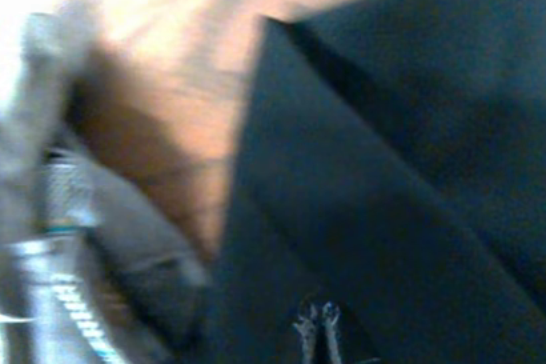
[request] Horizontal alignment with the black cloth at pixel (488, 187) requires moving which way, left or right?
[reply] right
[request] How far to go forward till I'm level with the black cloth at pixel (488, 187)? Report lengths in inches. Just the number.
[reply] 1.1
